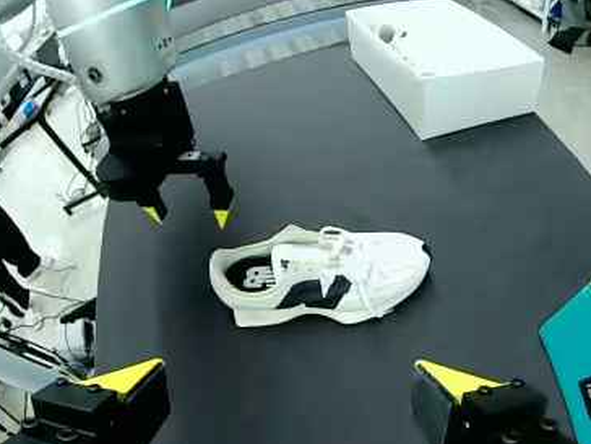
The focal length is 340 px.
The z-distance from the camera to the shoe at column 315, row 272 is 0.40 meters.
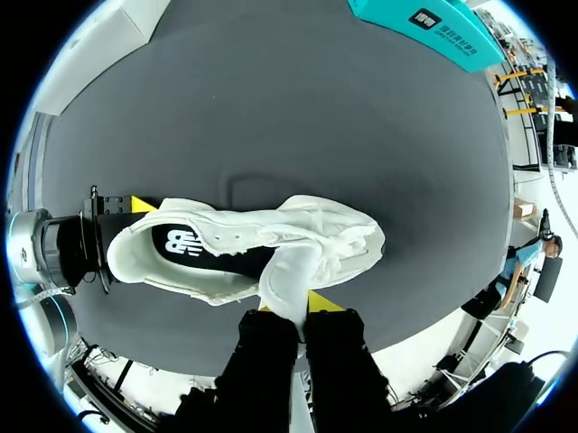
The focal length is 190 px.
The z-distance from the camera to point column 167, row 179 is 0.20 meters.
